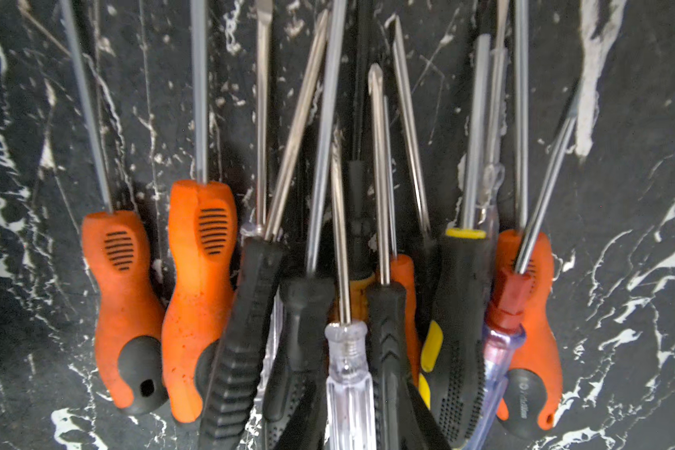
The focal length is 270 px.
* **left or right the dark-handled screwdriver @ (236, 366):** Left.
